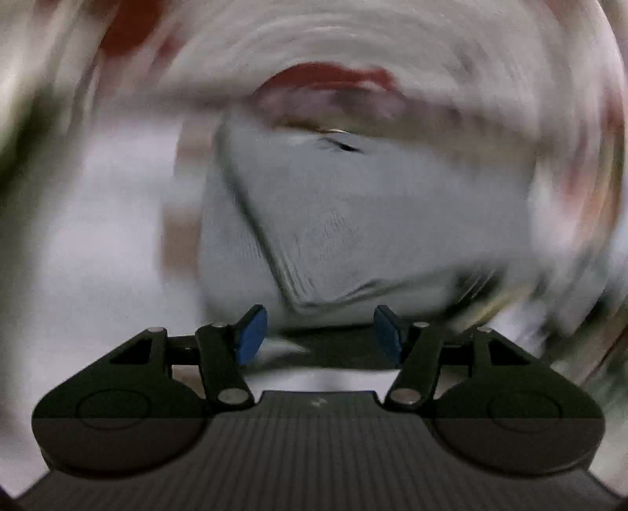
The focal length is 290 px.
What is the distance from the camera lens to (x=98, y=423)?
4.4cm

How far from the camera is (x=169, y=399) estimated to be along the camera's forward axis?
0.058m

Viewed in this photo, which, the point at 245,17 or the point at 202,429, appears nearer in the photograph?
the point at 202,429

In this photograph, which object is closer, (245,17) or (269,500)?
(269,500)

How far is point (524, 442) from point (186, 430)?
2.85 inches

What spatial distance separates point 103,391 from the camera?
0.055 m

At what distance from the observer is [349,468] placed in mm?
45

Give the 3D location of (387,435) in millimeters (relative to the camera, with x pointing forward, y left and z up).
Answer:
(53, -14, -37)

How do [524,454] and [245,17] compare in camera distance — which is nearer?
[524,454]

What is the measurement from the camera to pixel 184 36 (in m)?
0.257

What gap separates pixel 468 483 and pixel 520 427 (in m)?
0.020

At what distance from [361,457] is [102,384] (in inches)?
2.63

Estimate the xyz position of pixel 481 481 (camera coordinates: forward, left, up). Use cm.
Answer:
(3.6, -3.0, -4.1)

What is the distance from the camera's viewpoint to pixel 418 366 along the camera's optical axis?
0.243 ft

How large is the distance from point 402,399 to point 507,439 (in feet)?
0.090

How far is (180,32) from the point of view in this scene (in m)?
0.251

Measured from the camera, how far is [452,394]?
0.061 meters

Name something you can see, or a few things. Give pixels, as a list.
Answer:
- grey towel-like cloth (353, 219)
